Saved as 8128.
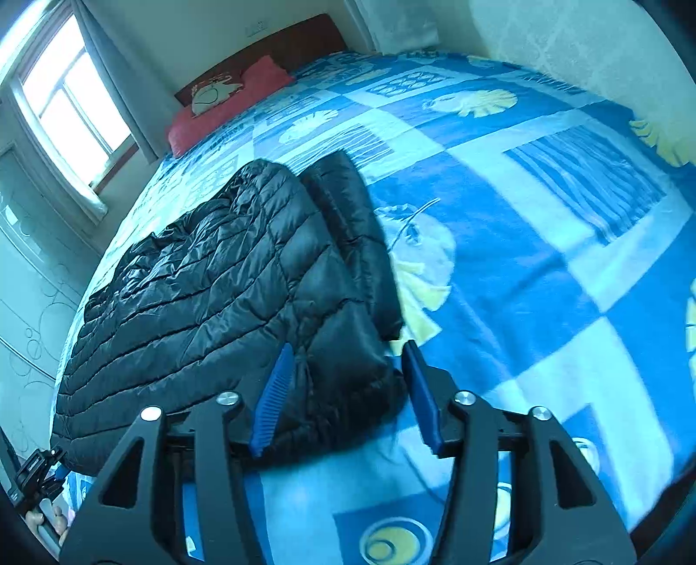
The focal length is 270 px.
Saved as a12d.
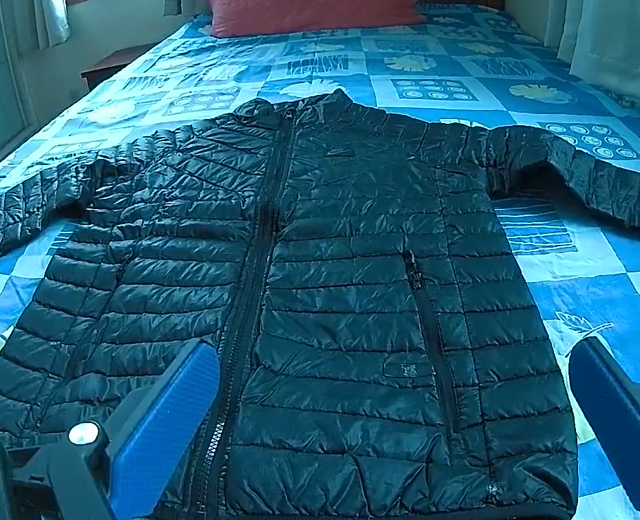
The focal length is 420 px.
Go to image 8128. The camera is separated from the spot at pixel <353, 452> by 4.6 inches.
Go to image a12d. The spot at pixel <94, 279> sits 15.1 inches from the camera.
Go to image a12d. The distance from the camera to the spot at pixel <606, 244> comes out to 14.6 inches.
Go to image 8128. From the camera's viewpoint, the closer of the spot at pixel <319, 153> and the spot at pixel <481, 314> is the spot at pixel <481, 314>.
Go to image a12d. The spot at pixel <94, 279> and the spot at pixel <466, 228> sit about 14.9 inches from each other.
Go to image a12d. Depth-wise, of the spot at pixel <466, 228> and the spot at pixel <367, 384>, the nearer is the spot at pixel <367, 384>.
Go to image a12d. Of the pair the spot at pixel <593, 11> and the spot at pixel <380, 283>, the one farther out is the spot at pixel <593, 11>.
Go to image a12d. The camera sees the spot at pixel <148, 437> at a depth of 3.1 inches.
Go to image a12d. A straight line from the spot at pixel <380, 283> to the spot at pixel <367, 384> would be 4.1 inches long.
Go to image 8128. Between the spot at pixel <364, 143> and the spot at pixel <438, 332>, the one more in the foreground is the spot at pixel <438, 332>.
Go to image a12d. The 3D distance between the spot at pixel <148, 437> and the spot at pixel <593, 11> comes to 36.2 inches.
